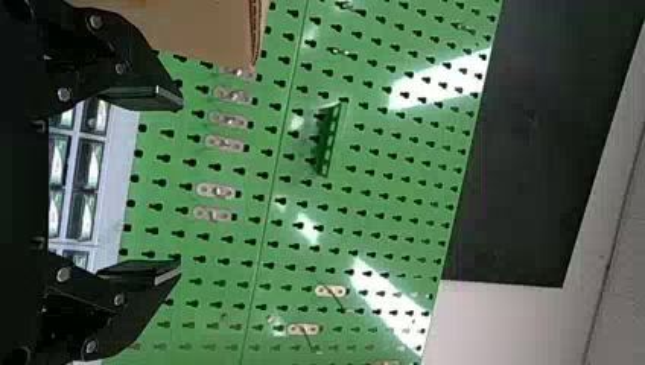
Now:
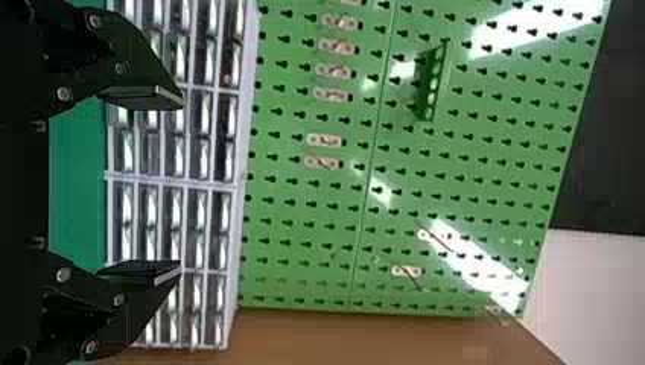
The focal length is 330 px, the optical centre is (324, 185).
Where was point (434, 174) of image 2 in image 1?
[332, 228]
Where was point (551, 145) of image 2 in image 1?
[441, 203]
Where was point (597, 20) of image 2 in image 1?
[474, 95]
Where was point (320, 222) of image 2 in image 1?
[209, 279]
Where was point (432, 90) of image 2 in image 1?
[328, 146]
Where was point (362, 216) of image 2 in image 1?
[257, 272]
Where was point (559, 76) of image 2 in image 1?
[445, 141]
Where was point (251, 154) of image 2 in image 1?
[130, 203]
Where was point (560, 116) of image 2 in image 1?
[448, 177]
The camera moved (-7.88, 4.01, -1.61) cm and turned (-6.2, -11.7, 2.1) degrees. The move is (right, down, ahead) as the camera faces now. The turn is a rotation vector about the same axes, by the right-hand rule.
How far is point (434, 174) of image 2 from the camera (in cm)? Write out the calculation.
Match in image 1: (332, 228)
Lens distortion: small
Corrected for the turn = (332, 228) rotated by (6.2, 11.7, -2.1) degrees = (401, 191)
Shift in x = 401 - 434 = -33 px
Pixels from centre = 401 - 324 = 77 px
Depth = (focal length × move right - pixels from centre × move ahead) / shift = (330 × (-7.88) - 77 × (-1.61)) / (-33) = (-2600.4 - (-123.97)) / (-33) = -2476.43 / (-33) = 75.0 cm
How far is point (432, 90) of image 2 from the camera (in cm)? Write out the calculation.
Match in image 1: (328, 146)
Lens distortion: small
Corrected for the turn = (328, 146) rotated by (6.2, 11.7, -2.1) degrees = (395, 106)
Shift in x = 395 - 432 = -37 px
Pixels from centre = 395 - 324 = 71 px
Depth = (focal length × move right - pixels from centre × move ahead) / shift = (330 × (-7.88) - 71 × (-1.61)) / (-37) = (-2600.4 - (-114.31)) / (-37) = -2486.09 / (-37) = 67.2 cm
